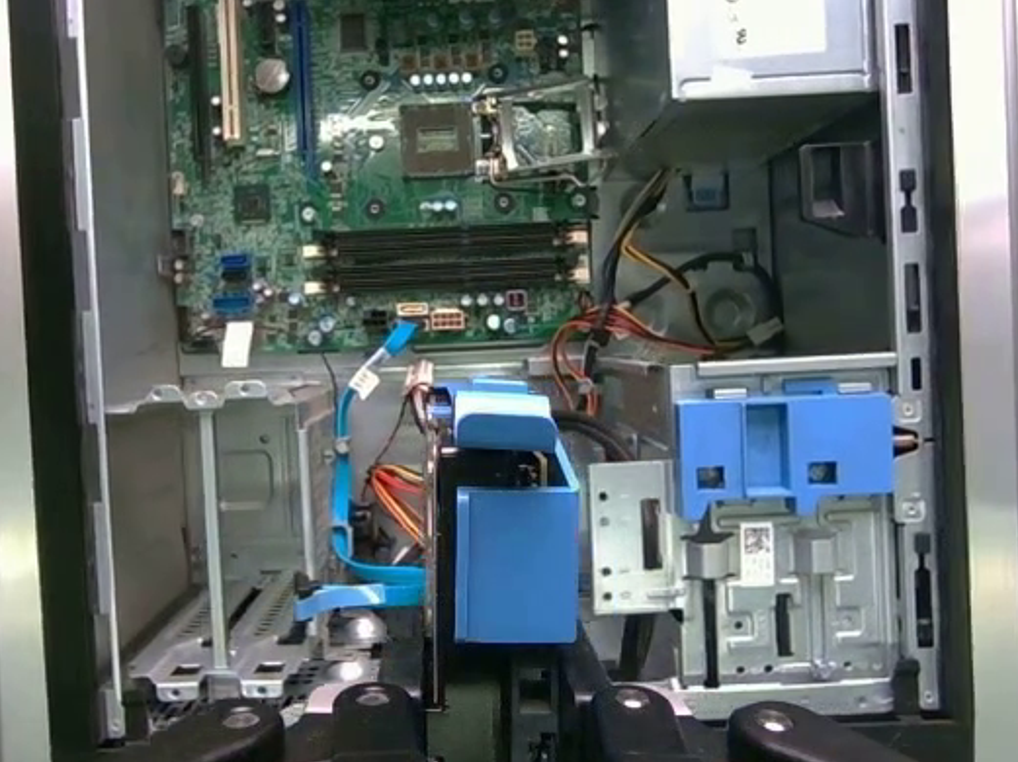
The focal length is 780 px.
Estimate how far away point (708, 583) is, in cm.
30.4
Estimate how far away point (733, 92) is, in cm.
30.4
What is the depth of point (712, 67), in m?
0.304
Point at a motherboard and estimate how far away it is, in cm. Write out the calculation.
Position in the image: (383, 124)
Edge pixels: (171, 145), (595, 134)
Size in pixels = sqrt((595 - 171)^2 + (145 - 134)^2) = 424 px
Physical size ≈ 24.4 cm
Distance from the camera = focal length * physical size / size in pixels = 780 * 24.4 / 424 = 44.9 cm
